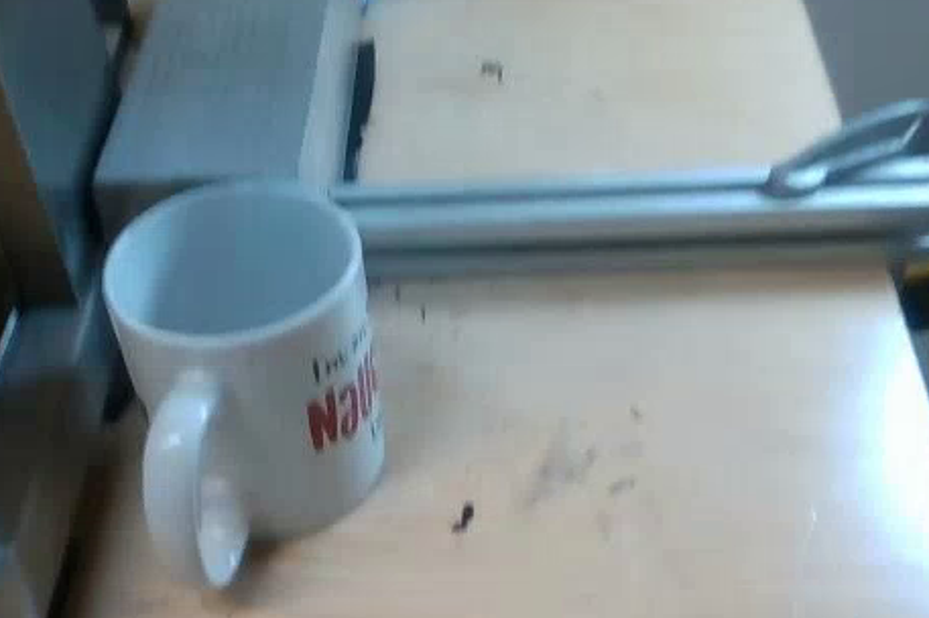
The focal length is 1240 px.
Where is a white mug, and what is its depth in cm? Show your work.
Location: (236, 297)
Opposite edges: (217, 186), (282, 536)
Apparent size = sqrt((282 - 217)**2 + (536 - 186)**2) = 356 px
Real size ~ 11.9 cm
Distance = focal length * real size / apparent size = 1240 * 11.9 / 356 = 41.4 cm
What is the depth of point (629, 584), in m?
0.40
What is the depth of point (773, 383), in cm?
45.4
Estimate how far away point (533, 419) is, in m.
0.46
